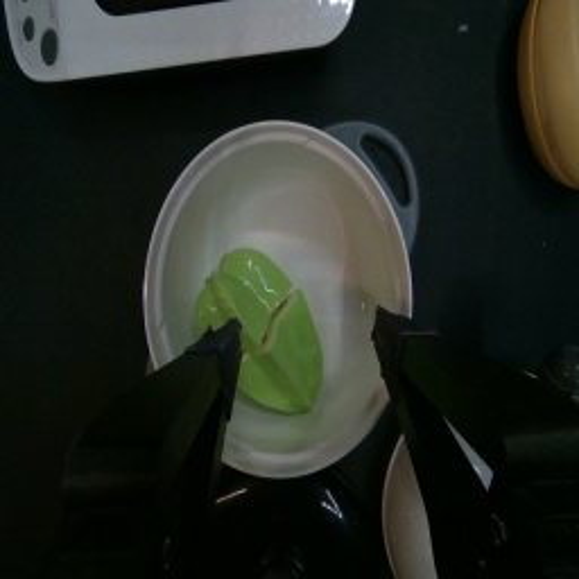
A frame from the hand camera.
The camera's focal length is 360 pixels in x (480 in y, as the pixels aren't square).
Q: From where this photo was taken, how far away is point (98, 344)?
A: About 0.225 m.
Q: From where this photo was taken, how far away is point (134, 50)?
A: About 0.193 m.
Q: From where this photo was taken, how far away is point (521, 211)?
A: About 0.217 m.
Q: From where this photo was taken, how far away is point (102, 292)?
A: About 0.224 m.
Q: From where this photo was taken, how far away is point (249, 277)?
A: About 0.189 m.
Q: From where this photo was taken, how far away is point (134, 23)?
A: About 0.192 m.
